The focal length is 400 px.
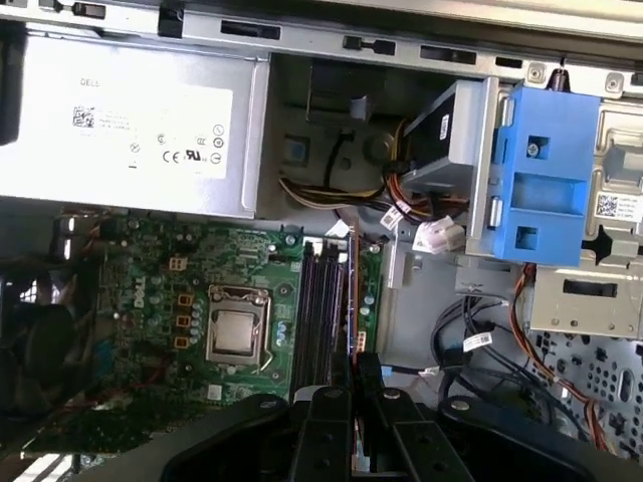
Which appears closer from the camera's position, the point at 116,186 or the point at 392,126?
the point at 116,186

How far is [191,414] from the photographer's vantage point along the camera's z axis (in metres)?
0.325

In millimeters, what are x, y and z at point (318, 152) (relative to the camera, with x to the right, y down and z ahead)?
(-3, -81, 344)

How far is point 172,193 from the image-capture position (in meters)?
0.192

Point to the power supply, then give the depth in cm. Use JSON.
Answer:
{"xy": [132, 125], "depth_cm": 18.9}

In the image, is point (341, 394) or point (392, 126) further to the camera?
point (392, 126)

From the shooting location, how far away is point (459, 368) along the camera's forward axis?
0.335m

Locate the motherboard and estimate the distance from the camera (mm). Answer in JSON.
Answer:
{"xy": [172, 291], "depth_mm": 337}

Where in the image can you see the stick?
(352, 291)

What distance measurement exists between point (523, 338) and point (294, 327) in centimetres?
18.8

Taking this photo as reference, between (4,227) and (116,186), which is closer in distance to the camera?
(116,186)

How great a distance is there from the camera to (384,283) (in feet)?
1.160

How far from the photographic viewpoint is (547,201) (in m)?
0.193

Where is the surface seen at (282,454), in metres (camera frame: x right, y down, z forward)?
(-0.011, 0.057, 0.107)

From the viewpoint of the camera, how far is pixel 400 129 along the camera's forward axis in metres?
0.310

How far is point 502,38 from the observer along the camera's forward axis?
0.587 feet

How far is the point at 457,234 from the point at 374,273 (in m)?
0.129

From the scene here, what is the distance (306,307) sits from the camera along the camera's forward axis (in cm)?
33.5

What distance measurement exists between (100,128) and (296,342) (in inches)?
8.66

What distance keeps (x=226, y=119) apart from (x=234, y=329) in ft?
0.648
